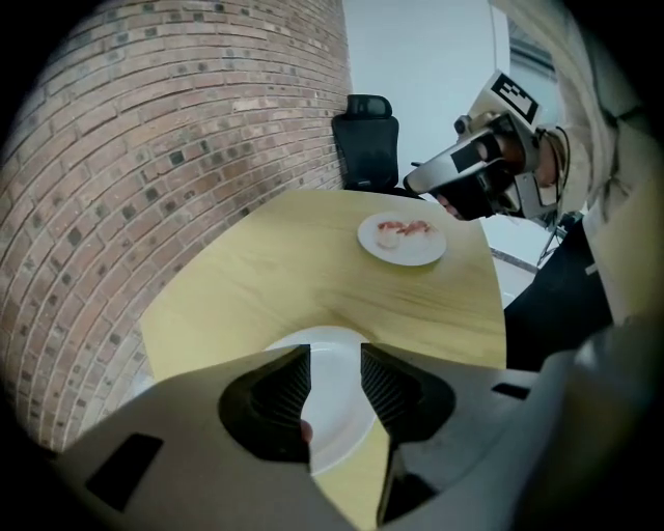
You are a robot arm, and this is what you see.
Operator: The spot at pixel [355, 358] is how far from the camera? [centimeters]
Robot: It's about 14.0 cm away.
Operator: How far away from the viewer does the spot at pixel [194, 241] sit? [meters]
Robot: 0.442 m or so.
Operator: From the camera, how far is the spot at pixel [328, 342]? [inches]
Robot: 6.0 in, roughly.
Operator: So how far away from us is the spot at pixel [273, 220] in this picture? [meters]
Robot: Looks like 0.379 m.
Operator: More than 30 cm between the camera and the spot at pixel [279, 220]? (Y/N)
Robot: Y.
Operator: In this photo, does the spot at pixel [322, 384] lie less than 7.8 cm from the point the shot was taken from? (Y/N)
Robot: N.
